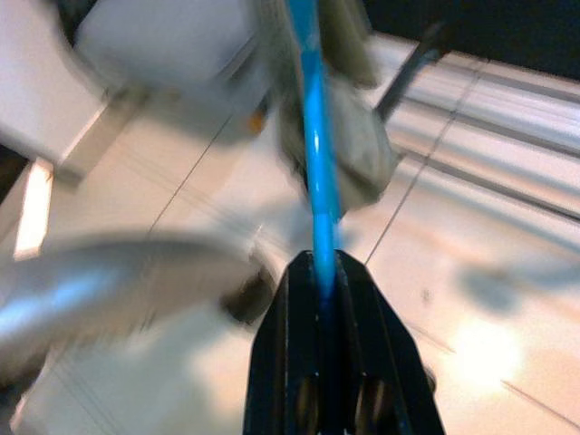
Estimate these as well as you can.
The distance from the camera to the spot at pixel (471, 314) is 0.691 metres.
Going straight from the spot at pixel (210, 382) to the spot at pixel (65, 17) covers 0.892 metres.
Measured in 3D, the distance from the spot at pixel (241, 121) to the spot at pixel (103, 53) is 0.373 metres.
